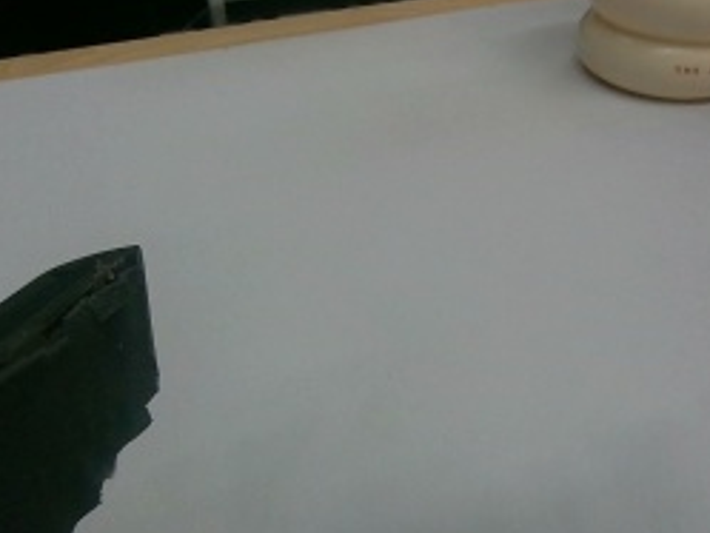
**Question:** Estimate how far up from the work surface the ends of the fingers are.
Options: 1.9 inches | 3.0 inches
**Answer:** 3.0 inches

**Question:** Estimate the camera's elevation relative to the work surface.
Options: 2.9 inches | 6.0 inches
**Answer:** 6.0 inches

